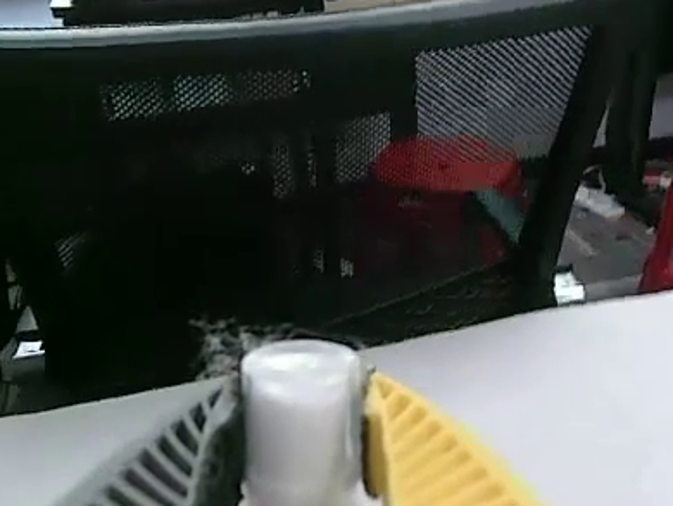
the surface at column 327, row 82 observed depth	49.5 centimeters
true distance the surface at column 647, row 61 to the surface at column 88, row 265	202.4 centimeters
nearer item, the surface at column 159, row 56 vs the surface at column 604, row 487	the surface at column 604, row 487
depth to the surface at column 601, row 318	48.4 centimeters
the surface at column 647, row 61 vs the surface at column 23, row 80 closest	the surface at column 23, row 80
the surface at column 88, row 265 distance to camera	58.9 centimeters
